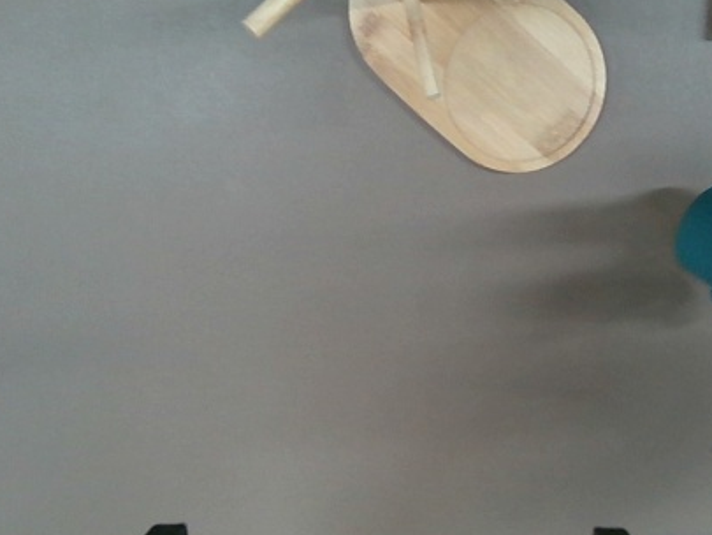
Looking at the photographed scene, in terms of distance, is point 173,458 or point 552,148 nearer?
point 552,148

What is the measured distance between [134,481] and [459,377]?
1.044 ft

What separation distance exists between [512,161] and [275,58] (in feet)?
0.67

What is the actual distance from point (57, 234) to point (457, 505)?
1.406ft

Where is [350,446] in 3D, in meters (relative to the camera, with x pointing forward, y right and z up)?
(0.625, -0.004, -0.165)

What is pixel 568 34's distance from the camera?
524mm

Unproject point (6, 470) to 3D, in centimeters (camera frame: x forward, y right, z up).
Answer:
(65.5, -32.1, -18.9)

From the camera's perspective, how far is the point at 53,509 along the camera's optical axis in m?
0.66

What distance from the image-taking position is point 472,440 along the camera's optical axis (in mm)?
614

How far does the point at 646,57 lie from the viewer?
53.1 cm

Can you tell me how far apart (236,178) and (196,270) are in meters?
0.09

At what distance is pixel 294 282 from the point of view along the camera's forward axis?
23.40 inches

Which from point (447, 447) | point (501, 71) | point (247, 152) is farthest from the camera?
point (447, 447)

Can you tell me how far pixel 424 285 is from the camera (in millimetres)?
586

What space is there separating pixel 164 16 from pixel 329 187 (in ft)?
0.59

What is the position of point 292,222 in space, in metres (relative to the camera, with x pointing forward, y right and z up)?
(0.583, -0.051, 0.037)

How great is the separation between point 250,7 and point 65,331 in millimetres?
316

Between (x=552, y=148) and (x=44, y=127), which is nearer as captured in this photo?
(x=552, y=148)

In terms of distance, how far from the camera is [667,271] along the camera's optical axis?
0.57 metres

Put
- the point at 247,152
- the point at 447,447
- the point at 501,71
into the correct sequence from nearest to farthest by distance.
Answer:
the point at 501,71 < the point at 247,152 < the point at 447,447

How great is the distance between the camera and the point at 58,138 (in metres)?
0.58

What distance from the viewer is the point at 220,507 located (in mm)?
648
